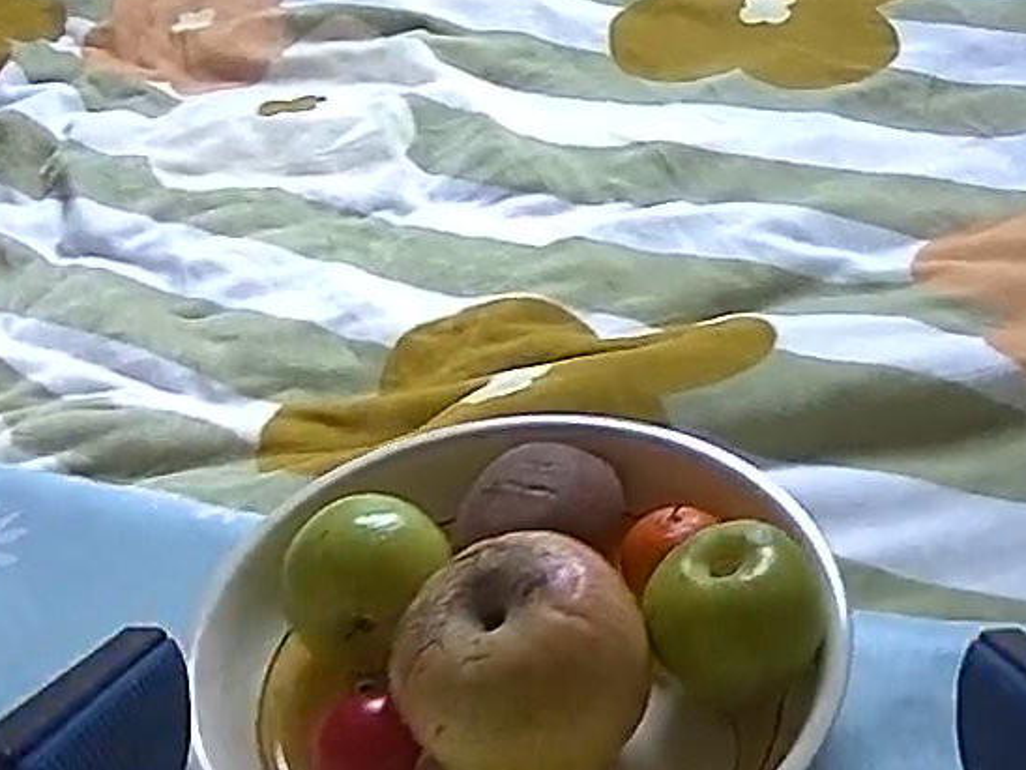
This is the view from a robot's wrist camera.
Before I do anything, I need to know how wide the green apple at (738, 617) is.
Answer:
Around 5 cm across.
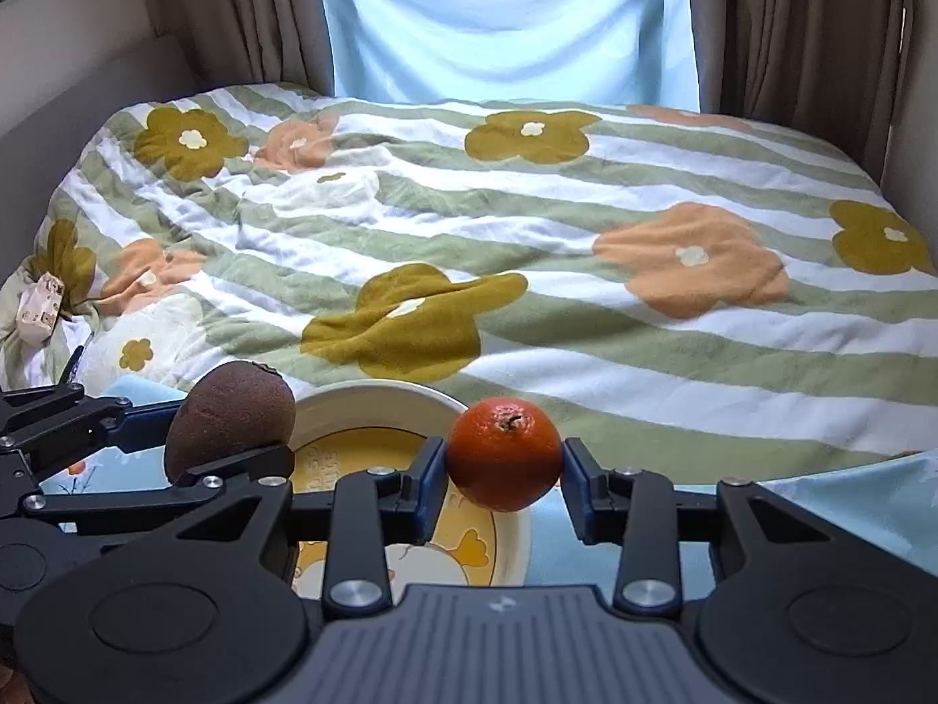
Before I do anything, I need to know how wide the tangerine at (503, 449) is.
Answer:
Around 3 cm across.
